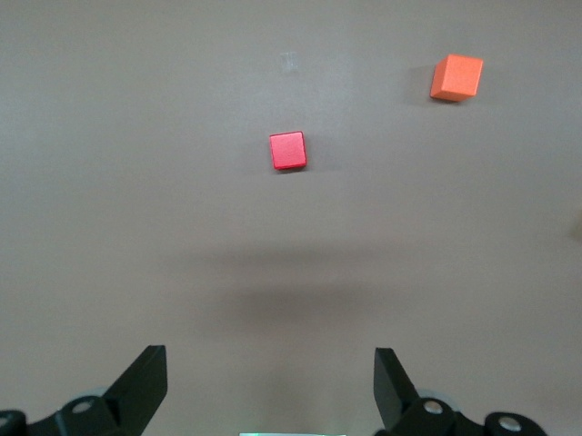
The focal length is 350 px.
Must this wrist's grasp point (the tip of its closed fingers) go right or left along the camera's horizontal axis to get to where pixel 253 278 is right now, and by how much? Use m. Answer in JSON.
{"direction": "left", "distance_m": 0.057}

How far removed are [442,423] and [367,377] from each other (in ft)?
1.86

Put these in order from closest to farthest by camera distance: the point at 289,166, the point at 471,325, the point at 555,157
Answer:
the point at 289,166 < the point at 555,157 < the point at 471,325

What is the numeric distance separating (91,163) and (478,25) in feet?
2.08

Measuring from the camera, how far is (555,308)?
0.58 m

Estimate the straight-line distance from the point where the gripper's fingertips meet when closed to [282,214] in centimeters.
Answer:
41.4

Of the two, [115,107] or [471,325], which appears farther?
[471,325]

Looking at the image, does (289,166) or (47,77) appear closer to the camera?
(289,166)

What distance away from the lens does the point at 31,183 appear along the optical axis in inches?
22.61

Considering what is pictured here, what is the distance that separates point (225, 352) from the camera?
0.61m

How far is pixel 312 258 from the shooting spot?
0.58 m

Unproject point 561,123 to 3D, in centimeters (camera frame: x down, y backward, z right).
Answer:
(-15.1, -53.6, 41.1)

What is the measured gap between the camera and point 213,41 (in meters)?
0.53

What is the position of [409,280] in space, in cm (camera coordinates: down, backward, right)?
(9.7, -58.4, 19.2)

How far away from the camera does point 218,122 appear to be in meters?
0.55

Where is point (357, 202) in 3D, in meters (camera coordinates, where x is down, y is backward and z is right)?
(-0.032, -0.565, 0.103)

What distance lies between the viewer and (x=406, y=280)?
1.916 ft

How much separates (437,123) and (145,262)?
0.53 m

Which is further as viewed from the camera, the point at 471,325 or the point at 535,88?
the point at 471,325

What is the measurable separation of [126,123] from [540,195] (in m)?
0.67

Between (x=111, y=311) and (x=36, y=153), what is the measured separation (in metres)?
0.29

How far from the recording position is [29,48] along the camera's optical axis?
539 millimetres

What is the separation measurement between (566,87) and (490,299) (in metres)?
0.35

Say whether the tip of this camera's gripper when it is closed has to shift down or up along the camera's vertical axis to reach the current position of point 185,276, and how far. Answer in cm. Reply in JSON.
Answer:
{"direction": "down", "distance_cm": 3.0}

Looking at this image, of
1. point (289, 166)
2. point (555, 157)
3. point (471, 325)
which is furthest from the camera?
point (471, 325)

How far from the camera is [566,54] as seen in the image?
51.9 cm

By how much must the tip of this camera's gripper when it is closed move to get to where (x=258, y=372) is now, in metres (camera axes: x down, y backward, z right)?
(0.204, -0.455, -0.051)
